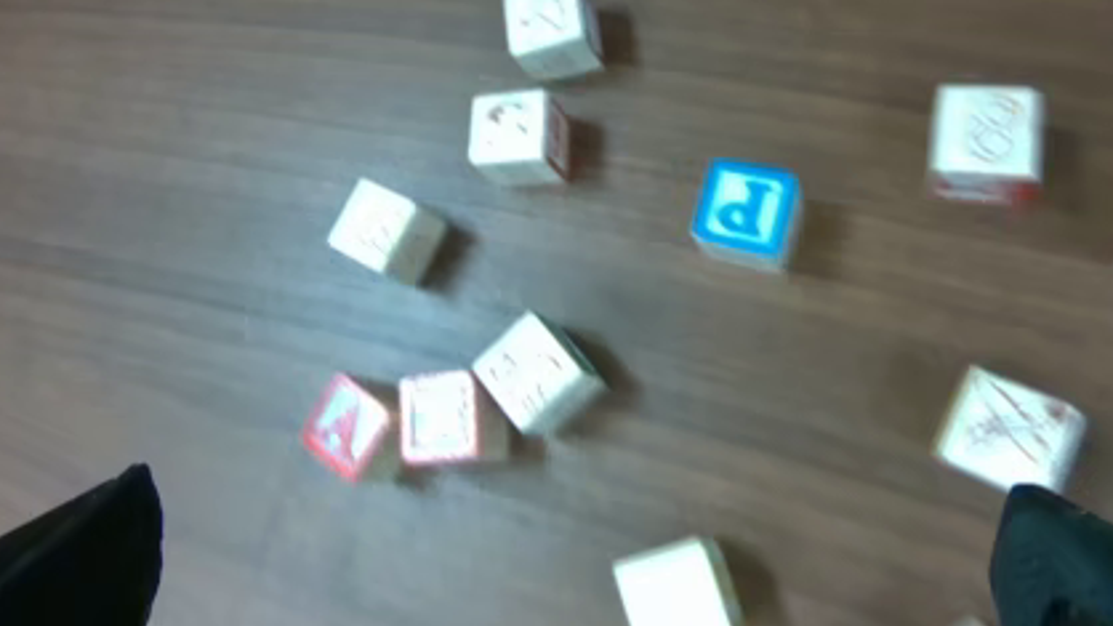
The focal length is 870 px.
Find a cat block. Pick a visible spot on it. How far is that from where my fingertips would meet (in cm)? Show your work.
Where the fingertips would meet: at (575, 526), depth: about 9.5 cm
Cat block: at (1007, 440), depth: about 25.3 cm
Ahead = object depth - fingertip depth = 25.3 - 9.5 = 15.8 cm
Right of the fingertips: about 12.7 cm
Down from the fingertips: about 3.4 cm
Total distance = sqrt(ahead^2 + right^2 + down^2) = sqrt(15.8^2 + 12.7^2 + 3.4^2) = 20.6 cm
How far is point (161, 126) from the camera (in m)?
0.429
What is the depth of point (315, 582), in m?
0.337
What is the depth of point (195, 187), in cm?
41.1
